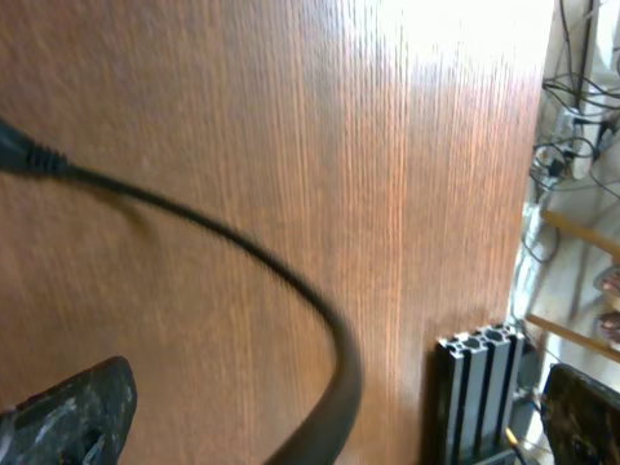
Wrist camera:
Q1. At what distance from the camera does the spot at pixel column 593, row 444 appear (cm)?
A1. Its depth is about 7.4 cm.

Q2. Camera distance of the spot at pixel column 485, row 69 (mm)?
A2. The depth is 231 mm.

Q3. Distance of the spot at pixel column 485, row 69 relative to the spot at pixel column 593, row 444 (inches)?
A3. I'd say 8.3 in.

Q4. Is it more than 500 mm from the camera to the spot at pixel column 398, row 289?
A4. no

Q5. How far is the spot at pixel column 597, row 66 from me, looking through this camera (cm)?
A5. Roughly 124.5 cm.

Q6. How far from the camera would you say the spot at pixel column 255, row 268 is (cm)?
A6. Approximately 22.6 cm.

